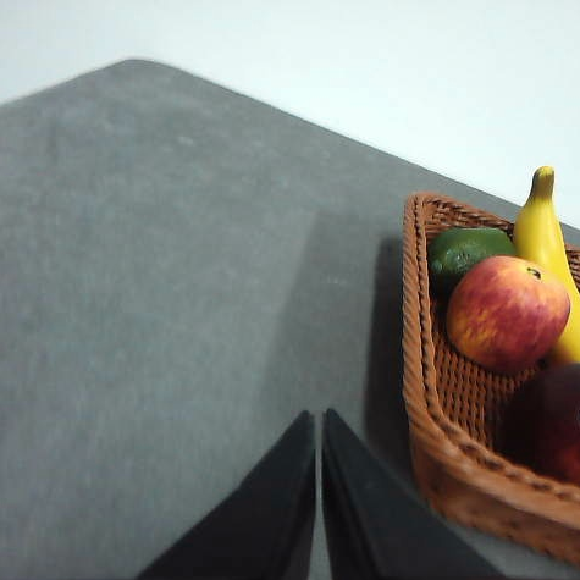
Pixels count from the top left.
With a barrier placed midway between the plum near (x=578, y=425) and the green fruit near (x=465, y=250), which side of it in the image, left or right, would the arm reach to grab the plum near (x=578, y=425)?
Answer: right
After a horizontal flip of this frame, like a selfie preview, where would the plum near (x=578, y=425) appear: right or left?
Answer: left
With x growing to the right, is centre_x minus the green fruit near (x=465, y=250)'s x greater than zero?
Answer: no
